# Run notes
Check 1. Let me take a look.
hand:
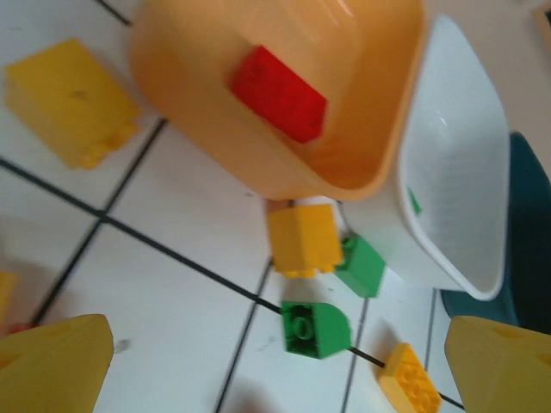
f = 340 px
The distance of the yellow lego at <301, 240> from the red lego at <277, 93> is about 93mm.
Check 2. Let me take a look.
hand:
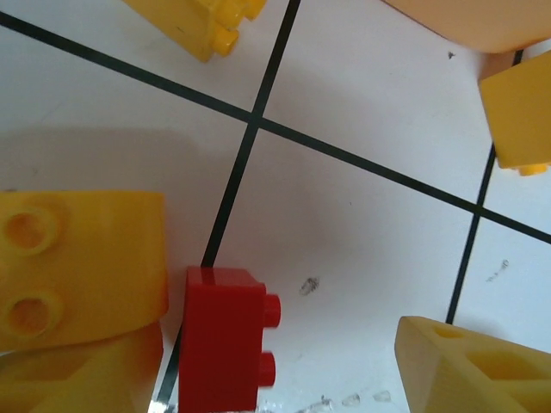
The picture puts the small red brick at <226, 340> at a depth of 82mm.
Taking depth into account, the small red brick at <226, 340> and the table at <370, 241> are 69mm apart.
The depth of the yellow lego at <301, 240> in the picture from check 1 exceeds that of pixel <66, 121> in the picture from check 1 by 67mm.
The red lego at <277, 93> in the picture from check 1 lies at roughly 214mm from the camera.
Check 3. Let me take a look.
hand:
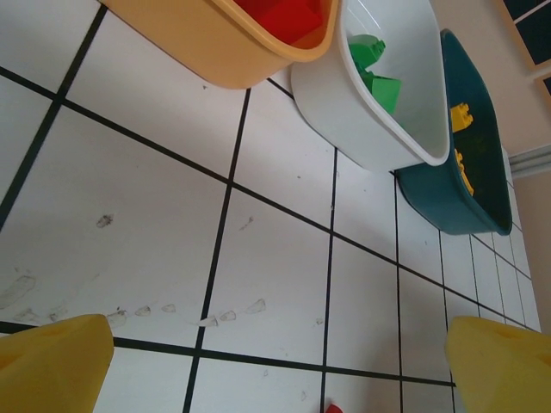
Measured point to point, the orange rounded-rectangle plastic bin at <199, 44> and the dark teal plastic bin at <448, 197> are 273mm apart.
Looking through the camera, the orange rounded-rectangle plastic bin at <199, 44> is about 187mm away.
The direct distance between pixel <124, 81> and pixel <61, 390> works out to 159mm.
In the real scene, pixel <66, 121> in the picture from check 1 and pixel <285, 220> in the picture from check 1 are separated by 123mm, point to point.
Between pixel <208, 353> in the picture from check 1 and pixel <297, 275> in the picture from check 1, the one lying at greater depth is pixel <297, 275> in the picture from check 1.
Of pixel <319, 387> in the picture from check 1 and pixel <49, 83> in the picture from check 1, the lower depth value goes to pixel <49, 83> in the picture from check 1.
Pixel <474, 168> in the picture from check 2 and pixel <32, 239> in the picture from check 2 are 152mm apart.
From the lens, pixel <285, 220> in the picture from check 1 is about 208mm away.
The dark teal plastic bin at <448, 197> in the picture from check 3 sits 336mm from the camera.
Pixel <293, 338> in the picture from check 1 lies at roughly 214mm from the camera.
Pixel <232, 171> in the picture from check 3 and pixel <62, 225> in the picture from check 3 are 102mm apart.
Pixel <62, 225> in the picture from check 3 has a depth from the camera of 148mm.
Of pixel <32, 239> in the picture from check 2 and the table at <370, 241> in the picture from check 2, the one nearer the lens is pixel <32, 239> in the picture from check 2.
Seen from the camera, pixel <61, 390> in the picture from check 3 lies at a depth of 74mm.
